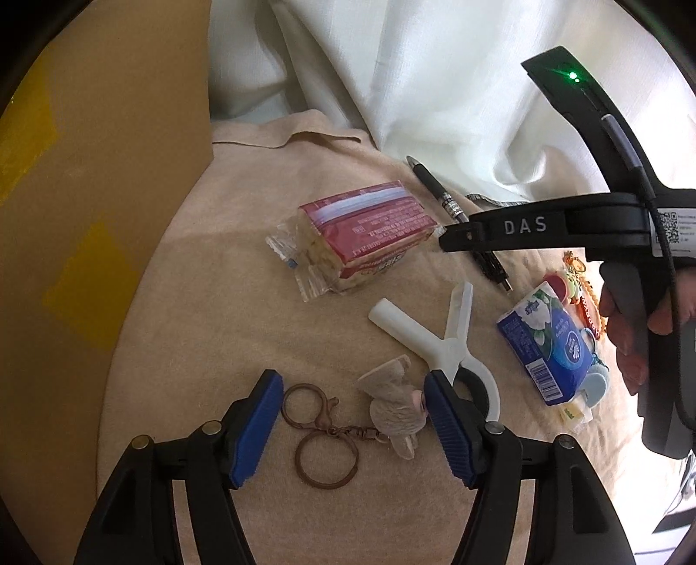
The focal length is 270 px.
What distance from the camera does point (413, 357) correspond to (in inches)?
5.54

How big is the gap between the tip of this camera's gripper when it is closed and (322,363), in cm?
1.3

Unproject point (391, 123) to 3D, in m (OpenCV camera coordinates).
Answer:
(0.038, -0.155, 0.203)

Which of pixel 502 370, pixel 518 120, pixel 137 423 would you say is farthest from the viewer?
pixel 518 120

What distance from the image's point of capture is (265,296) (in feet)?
0.468

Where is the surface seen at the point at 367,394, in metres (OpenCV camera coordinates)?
(0.009, 0.049, 0.128)

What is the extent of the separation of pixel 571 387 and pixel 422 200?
182 millimetres

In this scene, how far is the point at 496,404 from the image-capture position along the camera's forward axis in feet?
0.412

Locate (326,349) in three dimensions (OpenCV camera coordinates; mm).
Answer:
(-11, 27, 135)

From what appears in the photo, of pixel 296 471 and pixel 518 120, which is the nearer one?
pixel 296 471

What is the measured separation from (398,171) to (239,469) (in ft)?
0.762

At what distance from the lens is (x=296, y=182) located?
18.9cm

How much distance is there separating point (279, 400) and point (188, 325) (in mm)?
67

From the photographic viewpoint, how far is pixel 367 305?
151 millimetres

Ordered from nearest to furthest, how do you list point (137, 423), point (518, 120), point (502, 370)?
point (137, 423) < point (502, 370) < point (518, 120)

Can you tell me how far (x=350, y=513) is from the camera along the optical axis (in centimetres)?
9.6

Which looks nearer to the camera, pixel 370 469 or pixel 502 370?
pixel 370 469

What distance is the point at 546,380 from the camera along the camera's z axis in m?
0.135

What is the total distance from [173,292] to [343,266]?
0.329 ft

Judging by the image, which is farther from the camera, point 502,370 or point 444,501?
point 502,370

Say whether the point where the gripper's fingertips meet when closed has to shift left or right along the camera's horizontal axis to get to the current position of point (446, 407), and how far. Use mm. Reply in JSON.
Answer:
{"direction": "right", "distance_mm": 36}

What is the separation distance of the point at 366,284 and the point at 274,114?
21.6 centimetres

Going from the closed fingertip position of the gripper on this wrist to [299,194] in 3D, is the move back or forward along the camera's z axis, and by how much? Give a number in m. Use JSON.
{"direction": "forward", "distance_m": 0.052}

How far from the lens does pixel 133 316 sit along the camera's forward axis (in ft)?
0.395

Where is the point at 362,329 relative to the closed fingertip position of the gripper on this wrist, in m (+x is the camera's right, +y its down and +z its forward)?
(0.008, -0.017, 0.013)

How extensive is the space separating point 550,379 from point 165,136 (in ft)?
0.983

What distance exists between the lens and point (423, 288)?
0.164 meters
